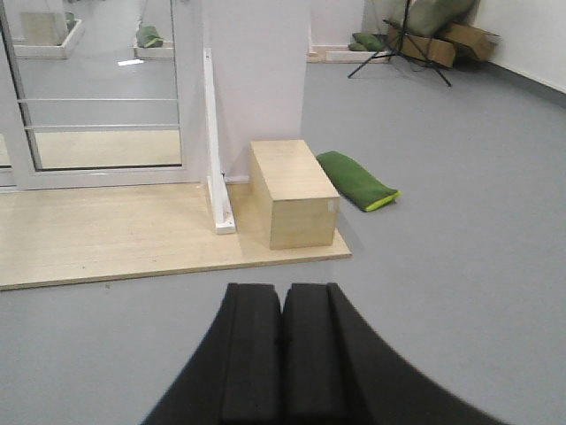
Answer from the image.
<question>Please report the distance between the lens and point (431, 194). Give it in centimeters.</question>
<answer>Around 204.1 cm.</answer>
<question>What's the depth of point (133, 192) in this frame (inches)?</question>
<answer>71.7 in or so.</answer>
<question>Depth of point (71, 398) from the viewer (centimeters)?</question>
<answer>Approximately 103.9 cm.</answer>
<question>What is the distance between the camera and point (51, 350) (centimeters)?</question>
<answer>115.1 cm, roughly.</answer>
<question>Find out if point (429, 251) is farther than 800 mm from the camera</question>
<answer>yes</answer>
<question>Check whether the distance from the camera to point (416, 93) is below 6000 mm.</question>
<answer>yes</answer>
